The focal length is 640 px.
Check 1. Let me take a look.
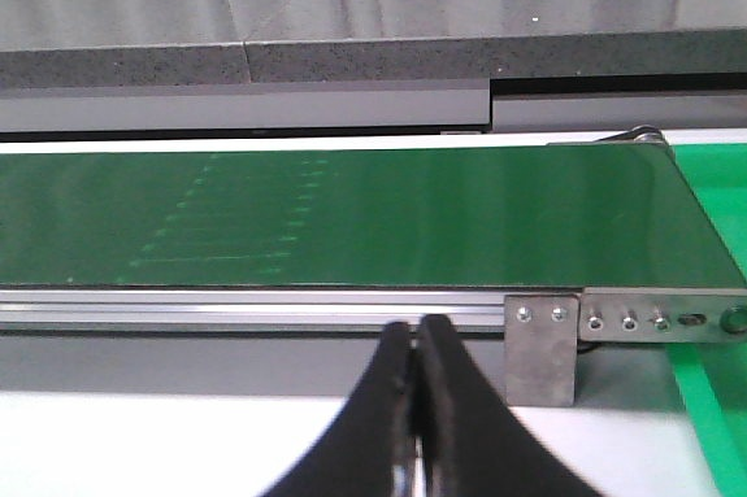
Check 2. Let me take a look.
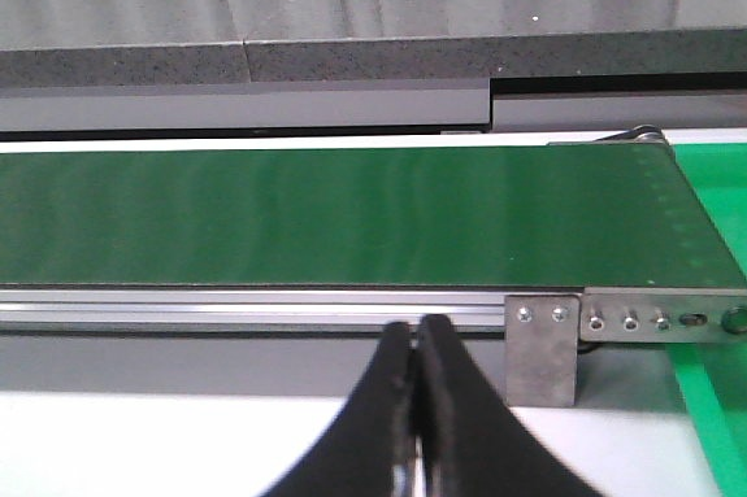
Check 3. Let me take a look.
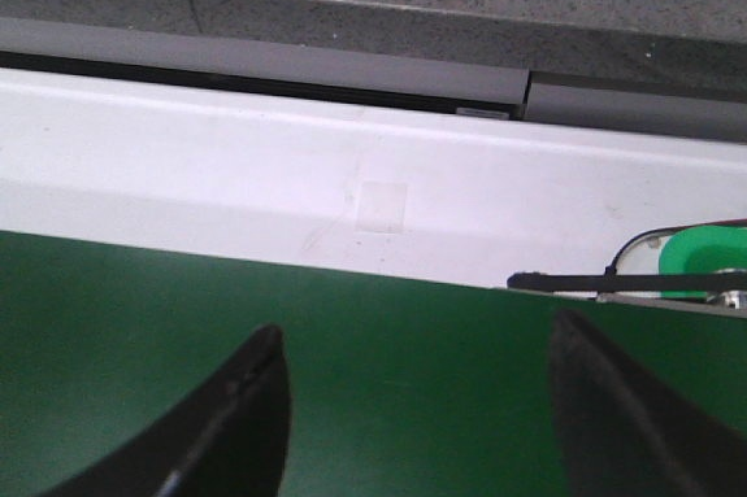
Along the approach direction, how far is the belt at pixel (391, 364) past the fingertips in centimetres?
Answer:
13.8
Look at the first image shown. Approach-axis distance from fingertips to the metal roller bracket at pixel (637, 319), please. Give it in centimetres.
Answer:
15.1
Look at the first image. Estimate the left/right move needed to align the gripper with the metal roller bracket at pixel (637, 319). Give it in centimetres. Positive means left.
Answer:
-9.6
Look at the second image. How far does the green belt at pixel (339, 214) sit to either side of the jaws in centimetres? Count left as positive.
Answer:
4.5
